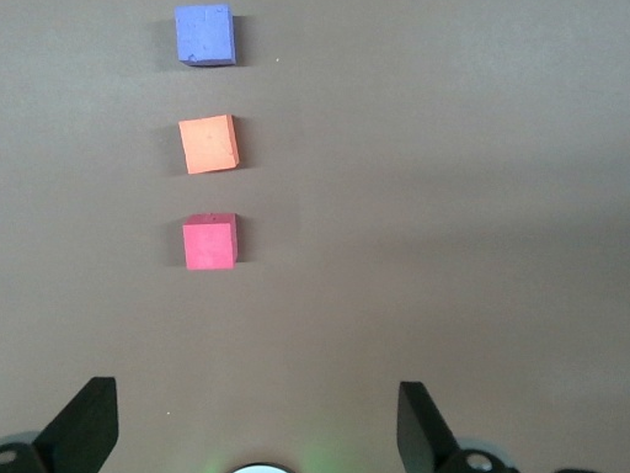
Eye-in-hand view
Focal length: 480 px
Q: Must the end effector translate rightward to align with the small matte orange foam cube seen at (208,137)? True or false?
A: False
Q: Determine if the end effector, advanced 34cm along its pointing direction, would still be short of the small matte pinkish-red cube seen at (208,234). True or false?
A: True
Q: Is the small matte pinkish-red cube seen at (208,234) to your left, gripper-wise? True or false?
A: True
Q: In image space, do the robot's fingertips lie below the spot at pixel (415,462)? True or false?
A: False
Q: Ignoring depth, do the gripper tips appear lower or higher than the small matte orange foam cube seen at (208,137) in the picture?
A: Lower
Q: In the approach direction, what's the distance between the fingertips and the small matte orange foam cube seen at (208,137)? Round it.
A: Approx. 41cm
